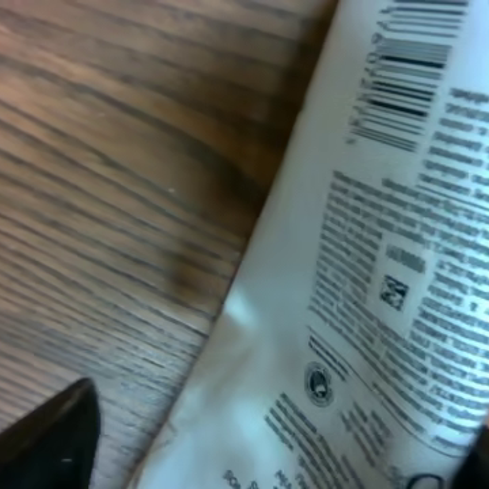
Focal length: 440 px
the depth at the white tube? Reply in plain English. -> I'd estimate 2.2 inches.
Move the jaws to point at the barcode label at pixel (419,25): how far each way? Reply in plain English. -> 1.0 inches to the right and 2.9 inches up should do it.
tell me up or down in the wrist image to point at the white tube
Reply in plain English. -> Shift up.
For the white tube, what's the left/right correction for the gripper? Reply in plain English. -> For the white tube: 1.2 inches to the right.
